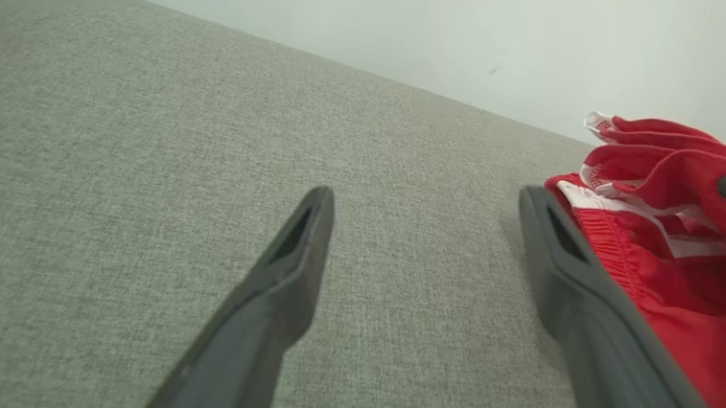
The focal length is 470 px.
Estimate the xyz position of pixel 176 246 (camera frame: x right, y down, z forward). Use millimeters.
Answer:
(-71, 16, 187)

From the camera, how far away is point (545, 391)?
19.6cm

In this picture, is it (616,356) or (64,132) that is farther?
(64,132)

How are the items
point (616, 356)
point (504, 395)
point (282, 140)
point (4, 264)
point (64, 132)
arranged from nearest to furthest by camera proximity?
point (616, 356), point (4, 264), point (504, 395), point (64, 132), point (282, 140)

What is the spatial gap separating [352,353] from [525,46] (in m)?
0.513

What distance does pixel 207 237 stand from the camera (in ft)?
0.641

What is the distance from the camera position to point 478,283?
22.9 cm

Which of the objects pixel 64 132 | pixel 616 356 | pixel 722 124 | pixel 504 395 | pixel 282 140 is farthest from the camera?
pixel 722 124

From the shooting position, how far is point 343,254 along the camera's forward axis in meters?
0.213

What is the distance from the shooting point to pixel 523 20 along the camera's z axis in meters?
0.548

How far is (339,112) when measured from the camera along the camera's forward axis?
0.314m

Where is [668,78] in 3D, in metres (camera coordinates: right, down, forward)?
(0.435, -0.180, 0.600)

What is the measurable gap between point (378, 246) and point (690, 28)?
60.6 cm

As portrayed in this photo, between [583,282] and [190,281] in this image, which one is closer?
[583,282]

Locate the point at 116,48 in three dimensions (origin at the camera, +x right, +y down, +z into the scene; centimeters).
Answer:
(-14.3, -9.1, 28.1)

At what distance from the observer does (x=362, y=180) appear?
0.260 meters

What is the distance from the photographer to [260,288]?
3.22 inches

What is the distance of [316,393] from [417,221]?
0.369 ft

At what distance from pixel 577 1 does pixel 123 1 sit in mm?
492

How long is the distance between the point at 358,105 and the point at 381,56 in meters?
0.263

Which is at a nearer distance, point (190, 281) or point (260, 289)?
point (260, 289)

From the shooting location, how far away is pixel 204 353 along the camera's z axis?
7.0 centimetres

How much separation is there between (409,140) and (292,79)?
0.093 m
